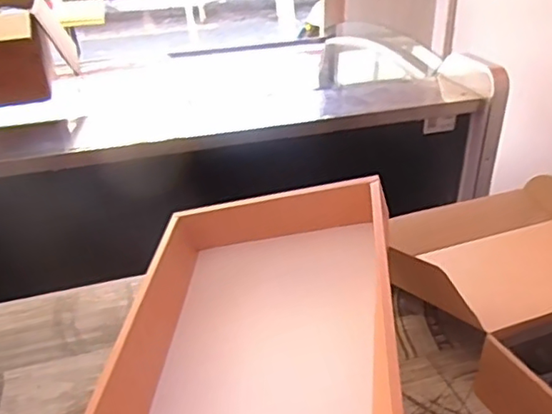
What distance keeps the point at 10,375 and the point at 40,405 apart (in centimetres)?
7.6

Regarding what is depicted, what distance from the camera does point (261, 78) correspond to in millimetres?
2502

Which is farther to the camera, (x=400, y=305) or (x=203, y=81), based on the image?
(x=203, y=81)

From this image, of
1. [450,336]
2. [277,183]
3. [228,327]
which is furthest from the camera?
[277,183]

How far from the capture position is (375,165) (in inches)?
53.94

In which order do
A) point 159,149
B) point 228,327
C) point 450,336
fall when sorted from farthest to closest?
point 159,149, point 450,336, point 228,327

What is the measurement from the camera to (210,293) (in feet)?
2.12

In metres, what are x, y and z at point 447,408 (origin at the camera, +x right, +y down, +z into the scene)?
(0.185, 0.218, 0.584)

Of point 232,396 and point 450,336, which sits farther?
point 450,336

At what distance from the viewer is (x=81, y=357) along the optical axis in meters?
0.68

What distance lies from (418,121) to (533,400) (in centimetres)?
90.0

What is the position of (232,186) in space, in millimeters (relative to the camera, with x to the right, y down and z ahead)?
(-94, -40, 1230)

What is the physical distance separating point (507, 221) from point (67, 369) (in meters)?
0.68

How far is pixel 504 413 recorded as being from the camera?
556 mm

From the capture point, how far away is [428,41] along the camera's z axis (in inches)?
92.69

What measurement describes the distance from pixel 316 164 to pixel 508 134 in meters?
0.85

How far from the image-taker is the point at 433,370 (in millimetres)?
632

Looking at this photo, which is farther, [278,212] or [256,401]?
[278,212]

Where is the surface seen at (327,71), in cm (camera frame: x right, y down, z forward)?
(19.9, -51.6, 223.5)

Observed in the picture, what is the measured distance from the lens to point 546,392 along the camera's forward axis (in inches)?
19.34

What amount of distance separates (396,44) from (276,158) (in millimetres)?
557

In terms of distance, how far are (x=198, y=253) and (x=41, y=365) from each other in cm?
23.8

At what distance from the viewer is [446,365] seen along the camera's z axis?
636 mm
